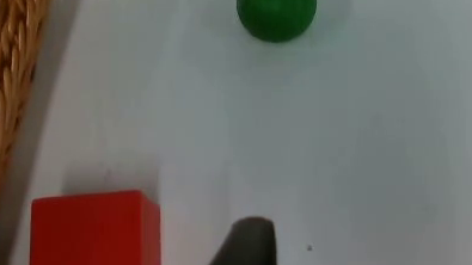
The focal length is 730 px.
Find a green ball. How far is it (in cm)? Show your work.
Position in the image: (276, 1)
Edges: (237, 2), (316, 2)
Size in pixels = 316 - 237 = 79 px
Actual size ~ 4.3 cm
Distance from the camera = focal length * actual size / size in pixels = 730 * 4.3 / 79 = 39.7 cm
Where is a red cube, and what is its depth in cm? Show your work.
Position in the image: (96, 248)
Edges: (30, 251), (160, 248)
Size in pixels = sqrt((160 - 30)**2 + (251 - 248)**2) = 130 px
Actual size ~ 6.3 cm
Distance from the camera = focal length * actual size / size in pixels = 730 * 6.3 / 130 = 35.4 cm
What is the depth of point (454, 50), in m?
0.413
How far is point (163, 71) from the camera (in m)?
0.408
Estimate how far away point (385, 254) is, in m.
0.372
